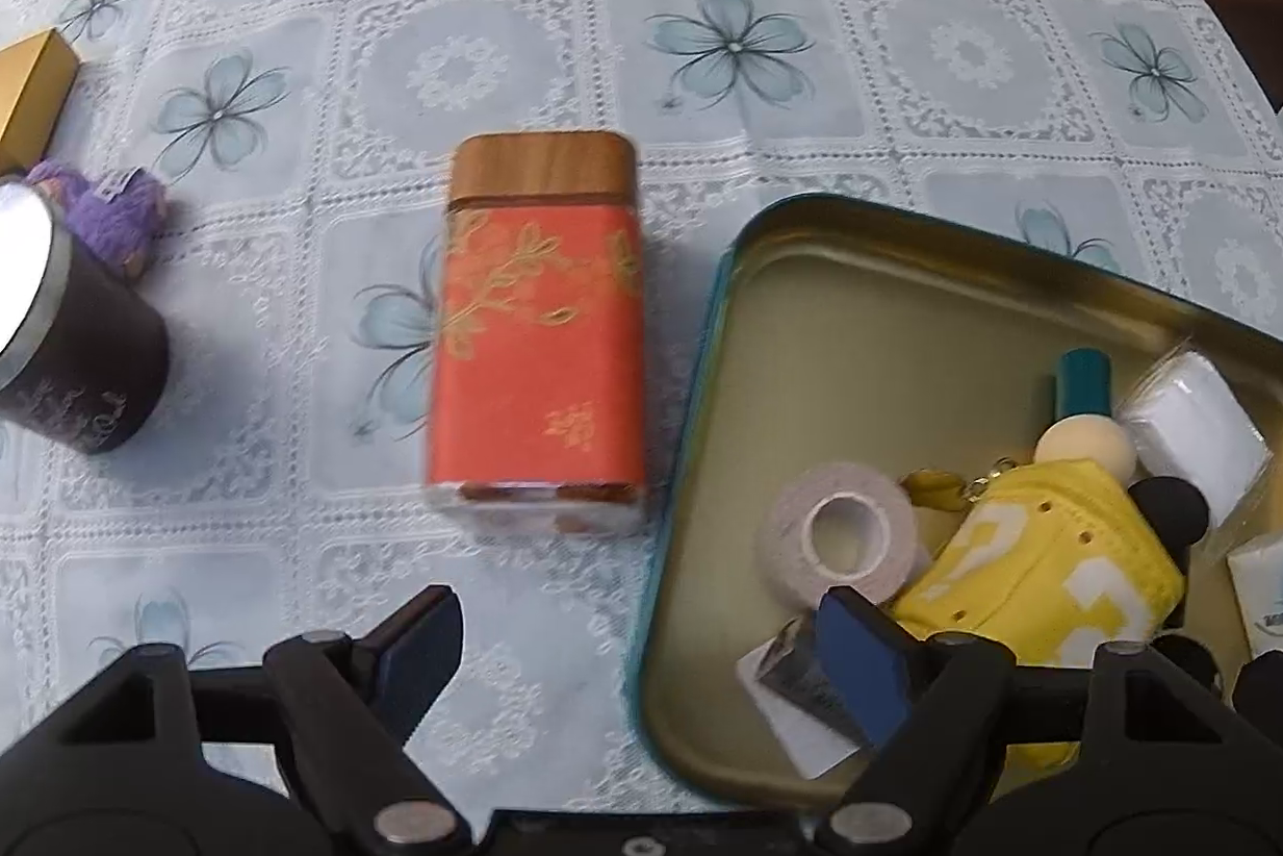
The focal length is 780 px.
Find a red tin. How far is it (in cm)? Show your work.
Location: (541, 332)
Endpoints: (439, 315), (642, 318)
Span in the image = √((642 - 439)² + (318 - 315)²) = 203 px
Physical span ≈ 5.8 cm
Distance from the camera = focal length × physical span / span in the image = 780 × 5.8 / 203 = 22.3 cm
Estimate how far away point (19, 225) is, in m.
0.19
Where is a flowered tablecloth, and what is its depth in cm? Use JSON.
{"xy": [734, 41], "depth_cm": 32.7}
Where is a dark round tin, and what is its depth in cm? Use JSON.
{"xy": [36, 332], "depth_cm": 19.0}
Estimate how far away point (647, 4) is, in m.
0.33
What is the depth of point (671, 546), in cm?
25.4
